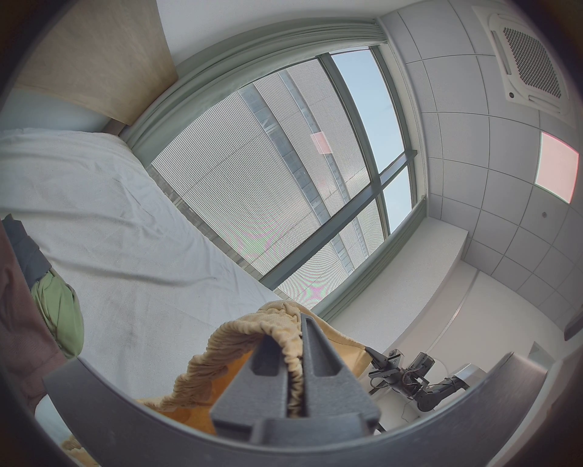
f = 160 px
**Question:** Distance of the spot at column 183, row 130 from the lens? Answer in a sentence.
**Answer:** The camera depth at the spot at column 183, row 130 is 77 cm.

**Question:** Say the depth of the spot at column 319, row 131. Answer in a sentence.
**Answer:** The camera depth at the spot at column 319, row 131 is 120 cm.

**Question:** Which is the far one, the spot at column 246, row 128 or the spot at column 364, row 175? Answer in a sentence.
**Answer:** Of the spot at column 246, row 128 and the spot at column 364, row 175, the more distant from the viewpoint is the spot at column 364, row 175.

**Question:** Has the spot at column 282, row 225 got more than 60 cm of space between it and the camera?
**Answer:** yes

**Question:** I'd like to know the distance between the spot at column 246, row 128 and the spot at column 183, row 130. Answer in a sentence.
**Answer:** The spot at column 183, row 130 lies at a distance from the spot at column 246, row 128 of about 43 cm.

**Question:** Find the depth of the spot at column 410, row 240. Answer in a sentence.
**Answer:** From the lens, the spot at column 410, row 240 is about 216 cm away.

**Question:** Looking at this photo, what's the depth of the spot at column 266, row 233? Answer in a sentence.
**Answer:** The camera sees the spot at column 266, row 233 at a depth of 133 cm.

